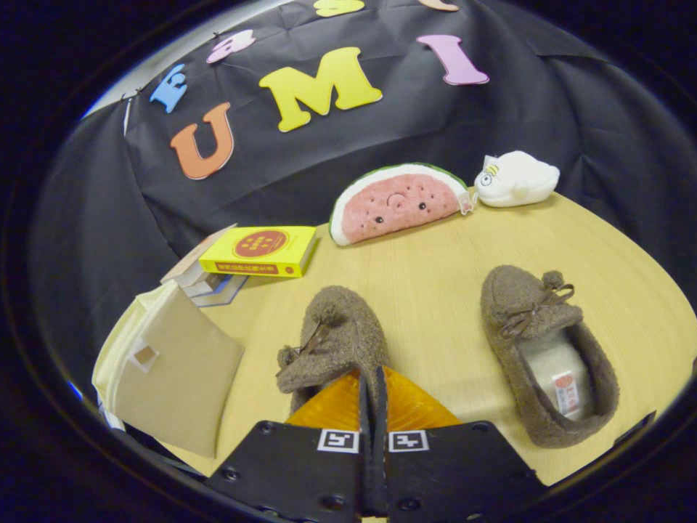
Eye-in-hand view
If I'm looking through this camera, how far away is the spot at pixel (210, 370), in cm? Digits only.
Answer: 26.3
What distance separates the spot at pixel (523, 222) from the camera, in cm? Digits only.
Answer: 34.9
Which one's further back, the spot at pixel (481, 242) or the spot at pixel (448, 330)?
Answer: spot at pixel (481, 242)
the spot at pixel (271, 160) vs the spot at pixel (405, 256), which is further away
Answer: spot at pixel (271, 160)
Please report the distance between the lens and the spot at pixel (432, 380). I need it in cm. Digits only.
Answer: 20.0
